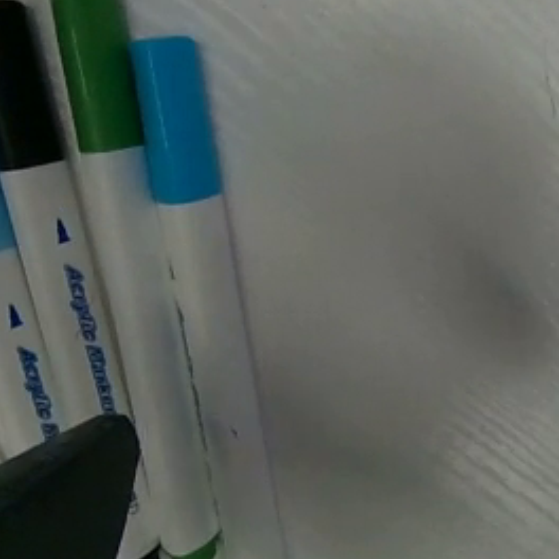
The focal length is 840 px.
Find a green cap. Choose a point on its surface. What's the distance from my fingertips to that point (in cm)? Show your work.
Where the fingertips would meet: at (372, 428), depth: about 14.9 cm
Green cap: at (89, 11), depth: about 15.4 cm
Ahead = object depth - fingertip depth = 15.4 - 14.9 = 0.5 cm
Right of the fingertips: about -5.2 cm
Down from the fingertips: about -7.6 cm
Distance = sqrt(ahead^2 + right^2 + down^2) = sqrt(0.5^2 + (-5.2)^2 + (-7.6)^2) = 9.2 cm
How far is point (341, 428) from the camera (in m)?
0.186
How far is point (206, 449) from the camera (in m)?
0.187
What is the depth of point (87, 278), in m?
0.173
